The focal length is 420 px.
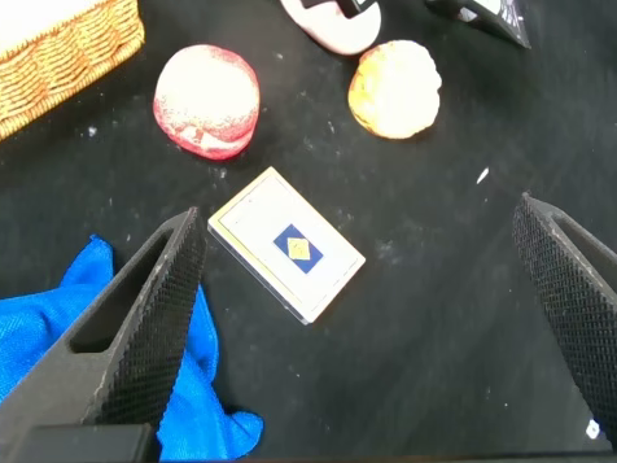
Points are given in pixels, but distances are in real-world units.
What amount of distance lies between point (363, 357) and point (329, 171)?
0.471ft

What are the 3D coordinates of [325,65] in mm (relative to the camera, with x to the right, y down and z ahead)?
(16, -145, 365)

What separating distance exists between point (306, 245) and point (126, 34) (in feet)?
0.641

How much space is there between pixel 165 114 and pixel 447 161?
24.0 cm

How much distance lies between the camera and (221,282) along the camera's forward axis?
0.285 meters

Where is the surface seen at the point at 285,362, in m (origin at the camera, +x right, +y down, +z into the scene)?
(-0.015, 0.087, 0.280)

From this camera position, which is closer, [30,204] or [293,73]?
[30,204]

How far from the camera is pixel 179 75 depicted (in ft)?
0.861

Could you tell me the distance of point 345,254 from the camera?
0.298 metres

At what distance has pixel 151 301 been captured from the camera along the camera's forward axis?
8.4 centimetres

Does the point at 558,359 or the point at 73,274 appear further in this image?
the point at 558,359

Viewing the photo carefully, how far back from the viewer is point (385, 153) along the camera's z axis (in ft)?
1.163

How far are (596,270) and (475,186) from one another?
0.296m

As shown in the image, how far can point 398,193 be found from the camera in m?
0.346

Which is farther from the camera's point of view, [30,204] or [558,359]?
[558,359]

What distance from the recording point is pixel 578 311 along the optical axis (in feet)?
0.302

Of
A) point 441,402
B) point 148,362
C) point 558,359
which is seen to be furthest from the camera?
point 558,359

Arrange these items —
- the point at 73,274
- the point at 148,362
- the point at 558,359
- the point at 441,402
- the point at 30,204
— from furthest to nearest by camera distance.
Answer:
the point at 558,359, the point at 441,402, the point at 30,204, the point at 73,274, the point at 148,362

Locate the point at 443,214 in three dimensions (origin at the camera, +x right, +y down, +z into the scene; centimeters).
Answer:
(11.6, -1.4, 35.3)

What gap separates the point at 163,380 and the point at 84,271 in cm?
18.7

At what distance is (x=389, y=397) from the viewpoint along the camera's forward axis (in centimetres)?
29.1

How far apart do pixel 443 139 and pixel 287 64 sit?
0.508 feet

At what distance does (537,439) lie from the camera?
1.029 feet
